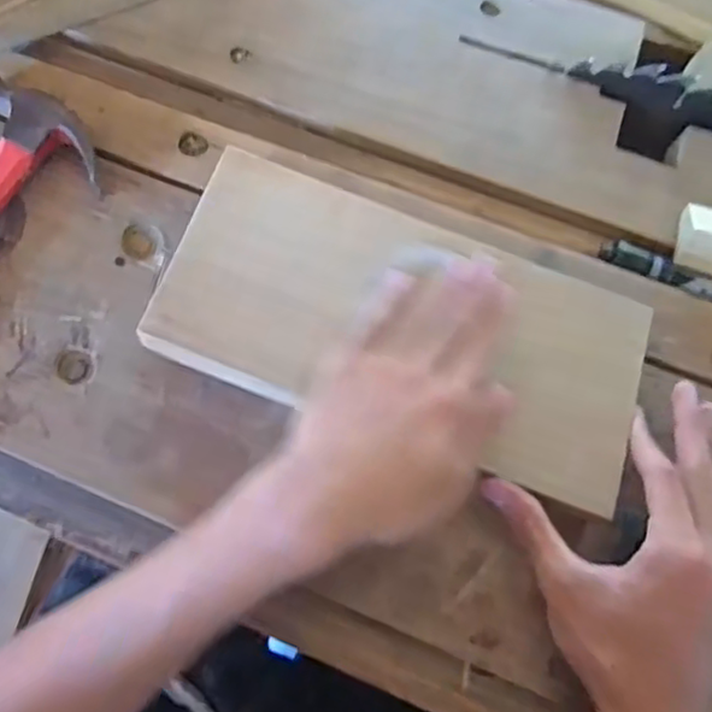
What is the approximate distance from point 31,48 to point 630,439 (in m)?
0.513

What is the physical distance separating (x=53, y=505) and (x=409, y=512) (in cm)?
21.7

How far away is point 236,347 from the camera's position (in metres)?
0.416

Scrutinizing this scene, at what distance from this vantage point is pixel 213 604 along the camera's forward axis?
347 millimetres

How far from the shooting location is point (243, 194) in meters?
0.441

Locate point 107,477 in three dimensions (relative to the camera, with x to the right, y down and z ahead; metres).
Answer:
(-0.148, 0.070, 0.424)

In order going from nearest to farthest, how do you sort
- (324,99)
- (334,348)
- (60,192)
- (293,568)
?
(293,568) < (334,348) < (60,192) < (324,99)

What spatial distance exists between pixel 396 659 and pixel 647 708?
0.416 feet

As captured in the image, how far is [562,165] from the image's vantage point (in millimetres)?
522

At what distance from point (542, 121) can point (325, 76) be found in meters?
0.163

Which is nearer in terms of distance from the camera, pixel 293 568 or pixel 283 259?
pixel 293 568

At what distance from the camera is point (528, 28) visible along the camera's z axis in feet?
1.831

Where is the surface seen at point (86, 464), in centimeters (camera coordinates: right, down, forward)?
(-16.2, 6.3, 42.3)

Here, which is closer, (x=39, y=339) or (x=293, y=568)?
(x=293, y=568)

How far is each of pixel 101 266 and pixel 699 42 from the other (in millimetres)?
498

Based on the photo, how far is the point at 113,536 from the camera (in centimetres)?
43.2

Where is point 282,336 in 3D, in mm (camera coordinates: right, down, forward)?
(-44, -13, 416)

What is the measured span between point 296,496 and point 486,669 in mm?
157

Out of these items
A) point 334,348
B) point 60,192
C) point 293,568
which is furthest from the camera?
point 60,192

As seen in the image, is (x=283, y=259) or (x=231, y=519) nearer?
(x=231, y=519)

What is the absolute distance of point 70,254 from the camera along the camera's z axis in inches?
17.88

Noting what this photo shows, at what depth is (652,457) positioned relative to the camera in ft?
1.377

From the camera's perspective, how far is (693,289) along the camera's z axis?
0.507m
